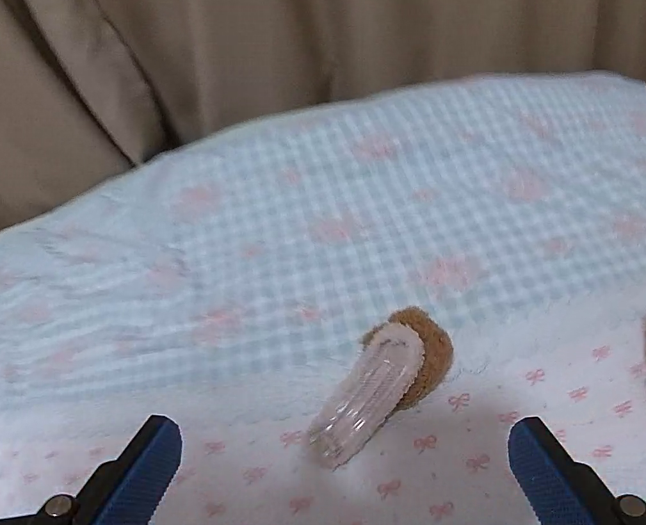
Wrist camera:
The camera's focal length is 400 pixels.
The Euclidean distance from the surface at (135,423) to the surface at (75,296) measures 0.189 m.
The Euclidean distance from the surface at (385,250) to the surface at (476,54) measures 0.426 m.
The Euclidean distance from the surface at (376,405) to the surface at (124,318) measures 0.248 m.
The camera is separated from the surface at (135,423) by 0.261 m.
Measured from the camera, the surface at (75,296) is 0.371 m away.
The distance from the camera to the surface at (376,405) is 0.220 m.
